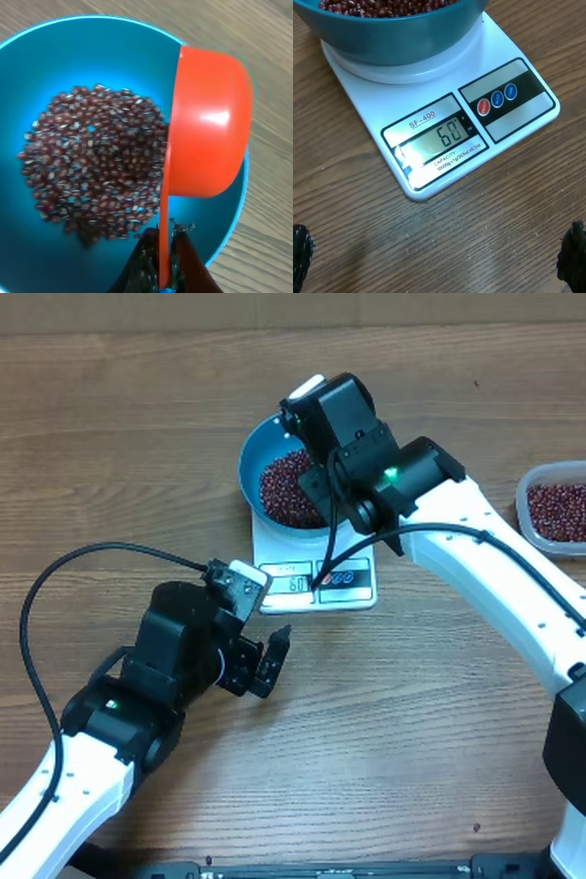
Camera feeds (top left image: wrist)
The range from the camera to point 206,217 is 177 mm.
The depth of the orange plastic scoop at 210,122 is 88 mm.
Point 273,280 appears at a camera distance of 260 mm.
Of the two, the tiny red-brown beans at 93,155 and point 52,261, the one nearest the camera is point 52,261.
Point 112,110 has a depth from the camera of 204 mm.
